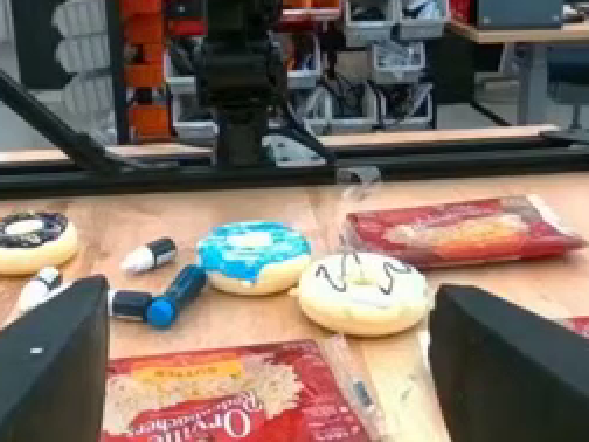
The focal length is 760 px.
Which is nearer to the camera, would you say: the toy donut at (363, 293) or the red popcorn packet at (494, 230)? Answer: The toy donut.
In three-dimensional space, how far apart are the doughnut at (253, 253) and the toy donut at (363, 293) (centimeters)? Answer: ~9.0 centimeters.
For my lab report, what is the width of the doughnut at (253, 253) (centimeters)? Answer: ~7.9 centimeters.
